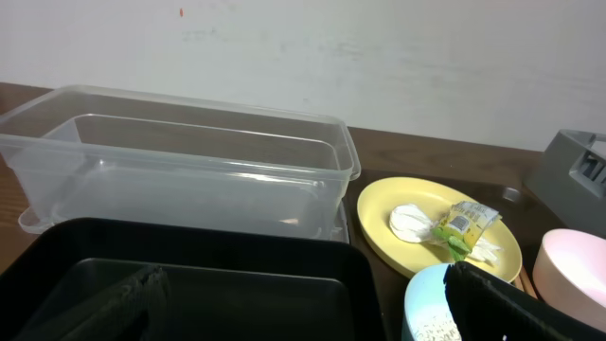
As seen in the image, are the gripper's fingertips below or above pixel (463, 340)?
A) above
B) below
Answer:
A
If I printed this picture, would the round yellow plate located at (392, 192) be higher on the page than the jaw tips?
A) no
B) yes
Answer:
B
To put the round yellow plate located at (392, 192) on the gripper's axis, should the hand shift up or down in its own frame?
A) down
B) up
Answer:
A
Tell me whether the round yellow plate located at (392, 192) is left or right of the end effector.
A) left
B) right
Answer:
B
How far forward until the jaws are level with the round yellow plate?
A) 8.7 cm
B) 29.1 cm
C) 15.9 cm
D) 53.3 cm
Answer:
B
